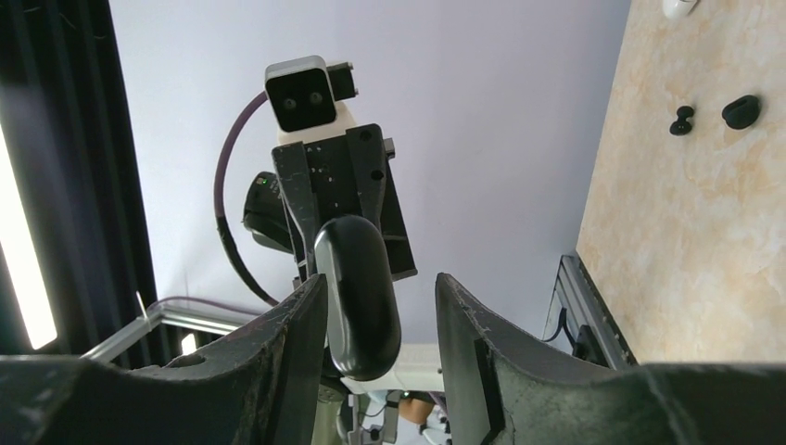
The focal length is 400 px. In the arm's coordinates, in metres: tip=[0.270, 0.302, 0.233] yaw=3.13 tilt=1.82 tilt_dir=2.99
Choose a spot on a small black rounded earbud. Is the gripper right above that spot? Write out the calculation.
Small black rounded earbud: at (741, 111)
Going straight down, the gripper lands at: (382, 280)
Offset right in the picture: about 0.222 m
Offset up in the picture: about 0.011 m
Picture right, in the arm's axes = (cos(yaw), sin(yaw)) = (cos(3.13), sin(3.13)) = (-1.000, 0.012)
Picture up, in the arm's axes = (-sin(yaw), cos(yaw)) = (-0.012, -1.000)
Move = offset right * picture right + offset up * picture up = 0.222 * (-1.000, 0.012) + 0.011 * (-0.012, -1.000) = (-0.222, -0.008) m
New position = tip + move = (0.270, 0.302) + (-0.222, -0.008) = (0.048, 0.294) m
Length of the move = sqrt((-0.222)^2 + (-0.008)^2) = 0.222 m
Lined up (within 0.02 m)? 0.222 >= 0.02, so no
